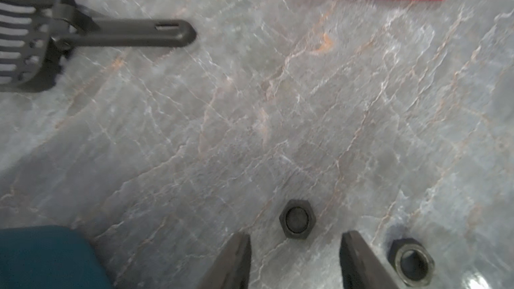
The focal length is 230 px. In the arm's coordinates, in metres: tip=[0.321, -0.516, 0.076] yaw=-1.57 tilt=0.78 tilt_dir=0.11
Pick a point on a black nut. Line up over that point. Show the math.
Black nut: pixel (299, 216)
Going straight down, the gripper lands at: (300, 223)
Gap right in the picture ≈ -0.001 m
Gap up in the picture ≈ 0.004 m
Picture right, in the arm's axes = (cos(yaw), sin(yaw)) = (cos(-1.57), sin(-1.57)) = (0.001, -1.000)
Picture up, in the arm's axes = (-sin(yaw), cos(yaw)) = (1.000, 0.001)
Move = gap right × picture right + gap up × picture up = -0.001 × (0.001, -1.000) + 0.004 × (1.000, 0.001) = (0.004, 0.001) m
New position = tip + move = (0.321, -0.516) + (0.004, 0.001) = (0.325, -0.515) m
Length of the move = √(0.004² + 0.001²) = 0.004 m
Lined up before moving (within 0.02 m)? 0.004 < 0.02, so yes
